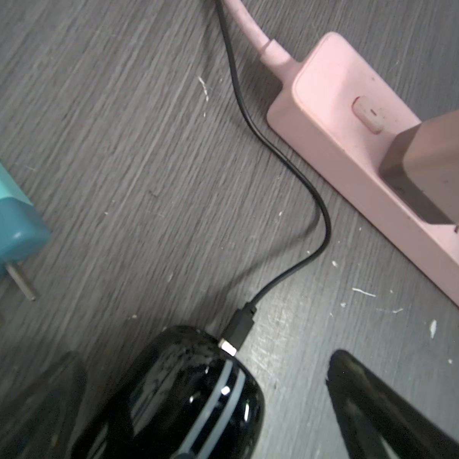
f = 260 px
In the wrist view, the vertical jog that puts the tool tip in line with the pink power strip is 0.076 meters up.
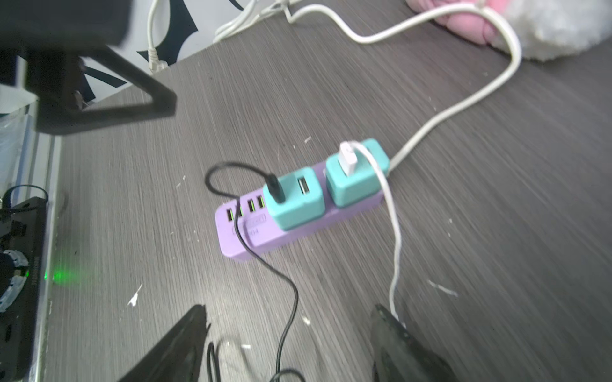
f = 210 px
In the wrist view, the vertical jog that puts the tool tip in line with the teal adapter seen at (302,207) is 0.012 meters up.
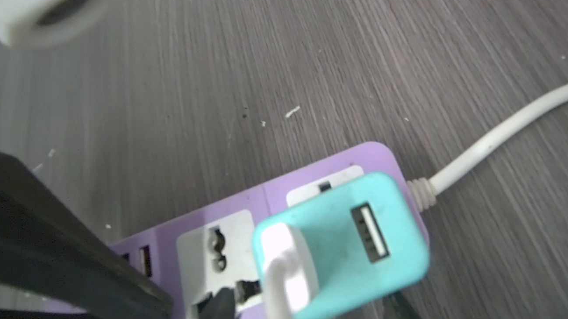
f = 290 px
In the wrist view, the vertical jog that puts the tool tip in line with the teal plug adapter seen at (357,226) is 0.018 meters up.
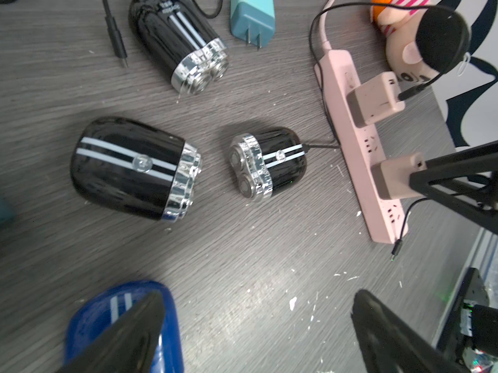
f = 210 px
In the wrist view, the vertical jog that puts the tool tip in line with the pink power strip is 0.010 meters up.
